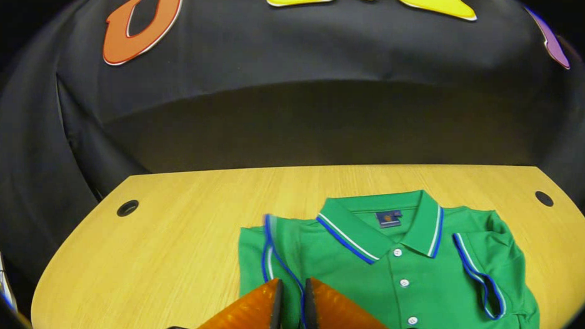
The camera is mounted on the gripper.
Question: the spot at (404,264) further from lens than the green polo shirt at (424,288)
Answer: yes

Question: Depth-wise, which is further back, the spot at (327,253) or the spot at (350,108)?
Answer: the spot at (350,108)

Question: Distance to the spot at (407,98) exceeds distance to the spot at (442,298) by how much in centimeters?
Answer: 14.6 centimeters

